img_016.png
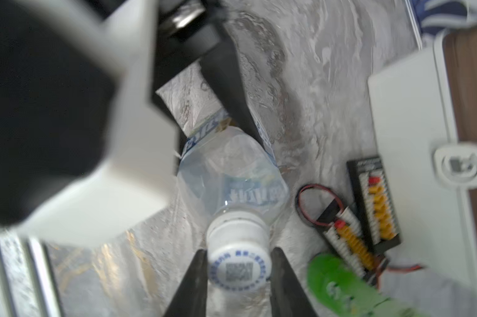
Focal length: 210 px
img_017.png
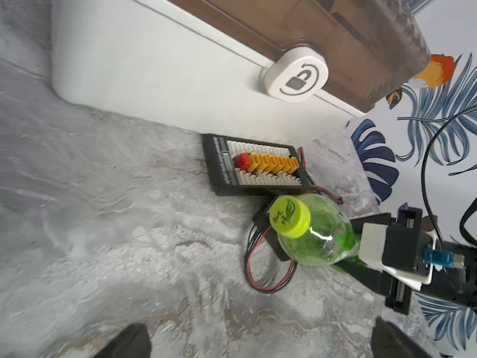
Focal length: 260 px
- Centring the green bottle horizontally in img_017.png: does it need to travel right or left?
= left
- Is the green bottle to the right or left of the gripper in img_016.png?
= right
